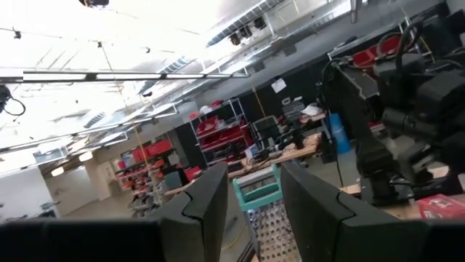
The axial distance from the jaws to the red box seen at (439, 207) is 8.2 in.
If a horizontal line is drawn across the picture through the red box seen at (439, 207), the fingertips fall above it.
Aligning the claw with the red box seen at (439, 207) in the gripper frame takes 12.2 in to the right and 7.0 in down.
